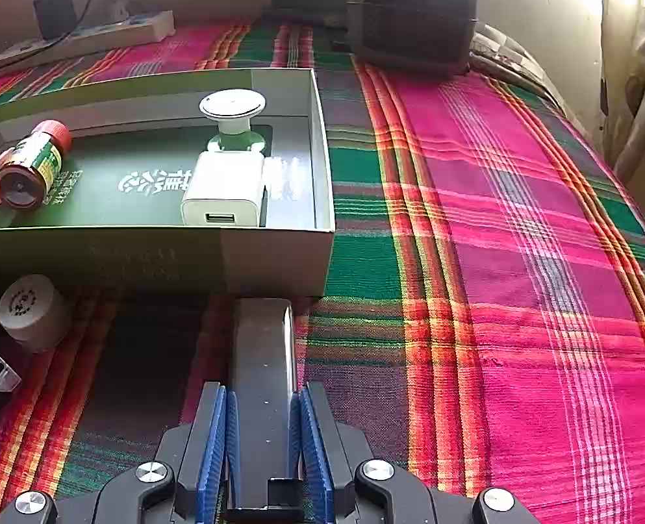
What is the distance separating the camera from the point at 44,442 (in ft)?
0.335

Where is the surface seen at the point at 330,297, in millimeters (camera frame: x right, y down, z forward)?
(3, 14, 156)

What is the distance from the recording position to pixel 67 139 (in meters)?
0.198

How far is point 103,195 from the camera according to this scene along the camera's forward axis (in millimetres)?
187

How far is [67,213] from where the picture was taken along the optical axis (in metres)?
0.175

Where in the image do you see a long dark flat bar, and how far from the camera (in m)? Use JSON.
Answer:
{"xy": [264, 378], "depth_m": 0.121}

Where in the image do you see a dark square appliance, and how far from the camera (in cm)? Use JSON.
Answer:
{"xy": [416, 2], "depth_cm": 29.3}

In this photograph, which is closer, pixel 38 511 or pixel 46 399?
pixel 38 511

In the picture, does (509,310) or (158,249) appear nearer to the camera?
(158,249)

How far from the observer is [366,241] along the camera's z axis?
18.0 centimetres

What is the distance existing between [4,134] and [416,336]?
31.3cm

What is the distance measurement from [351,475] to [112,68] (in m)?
0.402

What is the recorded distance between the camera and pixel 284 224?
18.0 cm

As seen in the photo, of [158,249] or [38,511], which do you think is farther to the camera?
[158,249]

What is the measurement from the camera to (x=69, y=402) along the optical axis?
0.375 ft

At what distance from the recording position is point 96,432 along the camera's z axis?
10.9 cm

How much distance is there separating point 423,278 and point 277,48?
1.023 ft

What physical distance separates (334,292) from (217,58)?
0.295m

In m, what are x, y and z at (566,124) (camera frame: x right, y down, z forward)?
(0.248, -0.140, 0.330)
